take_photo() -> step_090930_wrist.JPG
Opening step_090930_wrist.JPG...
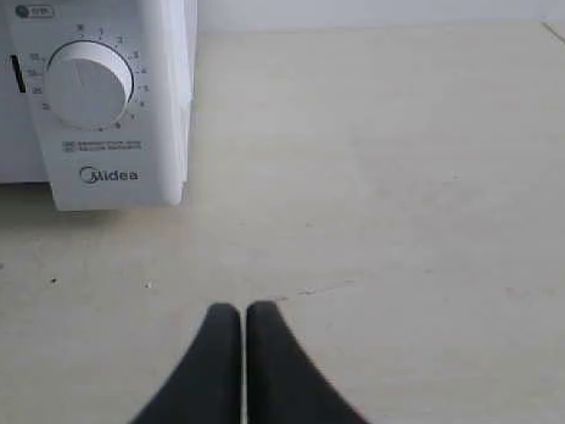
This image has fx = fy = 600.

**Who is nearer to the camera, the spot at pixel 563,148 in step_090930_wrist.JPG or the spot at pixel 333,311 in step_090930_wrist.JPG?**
The spot at pixel 333,311 in step_090930_wrist.JPG.

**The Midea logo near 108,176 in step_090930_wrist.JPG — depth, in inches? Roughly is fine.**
About 14 inches.

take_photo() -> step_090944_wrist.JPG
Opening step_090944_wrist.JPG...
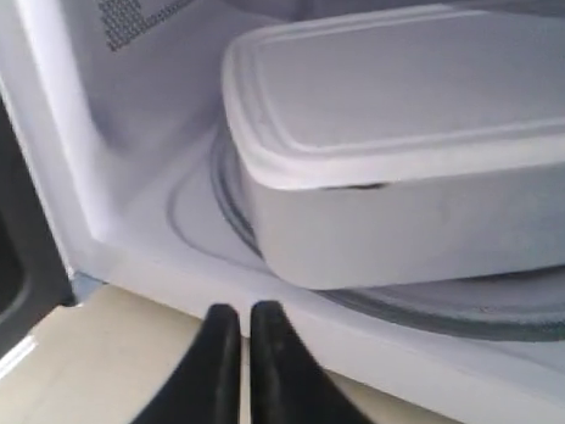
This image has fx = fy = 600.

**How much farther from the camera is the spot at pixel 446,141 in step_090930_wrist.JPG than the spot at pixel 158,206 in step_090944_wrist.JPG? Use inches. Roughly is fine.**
8 inches.

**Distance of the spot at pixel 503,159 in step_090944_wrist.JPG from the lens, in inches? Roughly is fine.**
About 8 inches.

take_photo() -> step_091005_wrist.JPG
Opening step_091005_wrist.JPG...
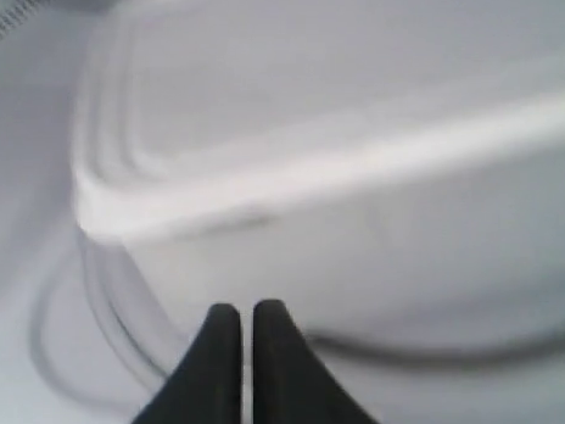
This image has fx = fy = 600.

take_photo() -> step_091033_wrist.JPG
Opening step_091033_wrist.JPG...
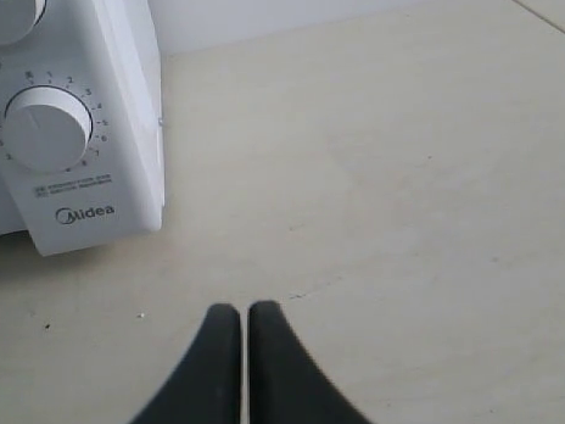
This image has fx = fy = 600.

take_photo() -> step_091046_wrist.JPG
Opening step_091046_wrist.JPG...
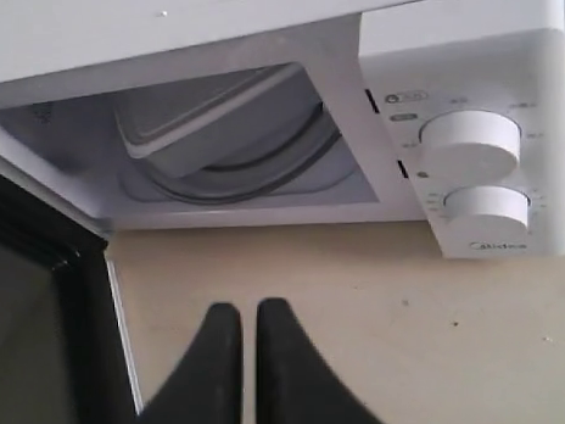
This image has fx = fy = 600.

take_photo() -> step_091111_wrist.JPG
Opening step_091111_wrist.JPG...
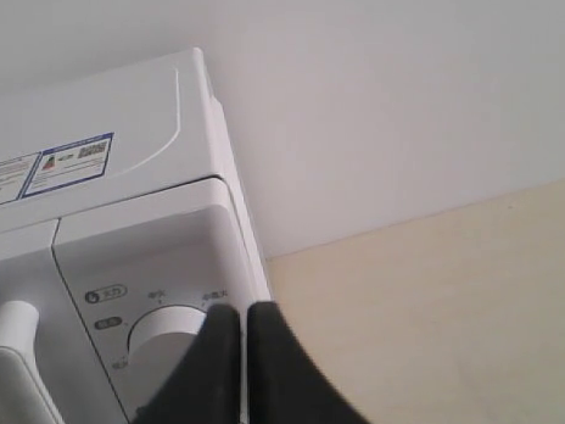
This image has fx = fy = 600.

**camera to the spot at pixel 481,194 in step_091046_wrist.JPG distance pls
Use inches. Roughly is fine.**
About 14 inches.

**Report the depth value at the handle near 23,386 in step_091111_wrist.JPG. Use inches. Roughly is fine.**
About 10 inches.

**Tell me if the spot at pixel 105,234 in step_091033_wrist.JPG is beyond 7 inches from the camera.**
Yep.

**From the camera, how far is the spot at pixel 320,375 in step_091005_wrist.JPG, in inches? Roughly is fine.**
About 3 inches.

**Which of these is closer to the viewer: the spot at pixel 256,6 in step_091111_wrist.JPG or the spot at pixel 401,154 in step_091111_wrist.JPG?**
The spot at pixel 256,6 in step_091111_wrist.JPG.

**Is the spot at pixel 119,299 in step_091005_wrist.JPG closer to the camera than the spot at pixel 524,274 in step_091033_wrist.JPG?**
Yep.

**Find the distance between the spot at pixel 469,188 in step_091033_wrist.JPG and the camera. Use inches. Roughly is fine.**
About 17 inches.

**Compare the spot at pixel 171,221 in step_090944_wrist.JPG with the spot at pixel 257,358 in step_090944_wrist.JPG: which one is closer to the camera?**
The spot at pixel 257,358 in step_090944_wrist.JPG.

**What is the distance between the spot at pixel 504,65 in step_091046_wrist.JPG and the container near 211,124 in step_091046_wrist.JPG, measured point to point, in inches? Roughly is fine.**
About 12 inches.

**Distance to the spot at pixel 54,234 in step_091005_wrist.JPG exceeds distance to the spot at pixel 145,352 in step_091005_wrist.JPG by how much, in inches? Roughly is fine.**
About 2 inches.

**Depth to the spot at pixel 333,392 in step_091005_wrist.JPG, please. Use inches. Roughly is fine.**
About 3 inches.

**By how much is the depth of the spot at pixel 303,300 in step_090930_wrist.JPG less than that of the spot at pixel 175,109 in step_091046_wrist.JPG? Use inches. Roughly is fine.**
5 inches.

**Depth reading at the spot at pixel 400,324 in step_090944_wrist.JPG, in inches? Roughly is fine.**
About 9 inches.

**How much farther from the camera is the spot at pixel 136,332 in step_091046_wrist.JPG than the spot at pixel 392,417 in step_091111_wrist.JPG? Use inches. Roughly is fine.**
4 inches.

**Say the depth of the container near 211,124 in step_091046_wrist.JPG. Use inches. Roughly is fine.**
About 20 inches.

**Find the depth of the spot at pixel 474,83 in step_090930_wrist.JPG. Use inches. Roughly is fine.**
About 23 inches.

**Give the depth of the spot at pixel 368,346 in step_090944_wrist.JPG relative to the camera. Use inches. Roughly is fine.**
About 10 inches.

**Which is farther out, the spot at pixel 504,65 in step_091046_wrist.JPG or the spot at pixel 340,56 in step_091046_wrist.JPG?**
The spot at pixel 340,56 in step_091046_wrist.JPG.

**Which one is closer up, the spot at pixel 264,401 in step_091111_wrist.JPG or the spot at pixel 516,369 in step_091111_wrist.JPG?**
The spot at pixel 264,401 in step_091111_wrist.JPG.

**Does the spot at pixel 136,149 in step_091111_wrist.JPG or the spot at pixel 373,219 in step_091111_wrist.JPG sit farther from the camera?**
The spot at pixel 373,219 in step_091111_wrist.JPG.

